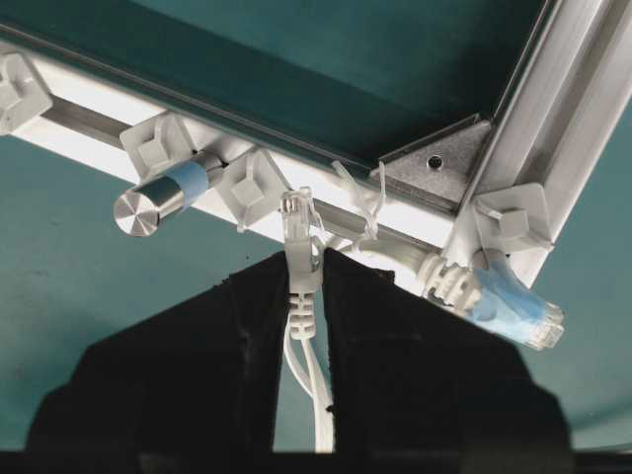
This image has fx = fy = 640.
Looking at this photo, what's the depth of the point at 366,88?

I'd say 21.6 cm.

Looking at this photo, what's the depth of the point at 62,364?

I'd say 27.5 cm.

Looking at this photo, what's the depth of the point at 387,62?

I'd say 21.2 cm.

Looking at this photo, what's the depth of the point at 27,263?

I'd say 26.3 cm.

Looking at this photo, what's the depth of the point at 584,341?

I'd say 23.0 cm.

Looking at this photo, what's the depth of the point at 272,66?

I'd say 21.9 cm.

